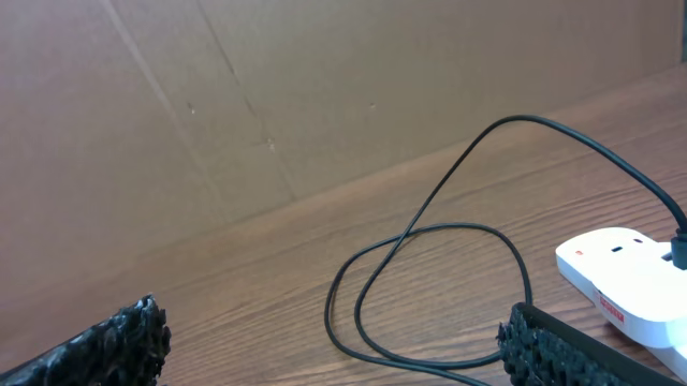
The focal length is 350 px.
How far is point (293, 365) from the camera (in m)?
0.327
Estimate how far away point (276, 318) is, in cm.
39.5
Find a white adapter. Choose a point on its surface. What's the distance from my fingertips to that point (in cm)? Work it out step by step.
Where the fingertips would meet: at (339, 319), depth ≈ 9.5 cm
White adapter: at (645, 273), depth ≈ 21.1 cm
Forward = object depth - fingertip depth = 21.1 - 9.5 = 11.6 cm
Right of the fingertips ≈ 18.7 cm
Down from the fingertips ≈ 1.6 cm
Straight-line distance = sqrt(forward^2 + right^2 + down^2) = sqrt(11.6^2 + 18.7^2 + 1.6^2) = 22.1 cm
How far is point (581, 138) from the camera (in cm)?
22.9
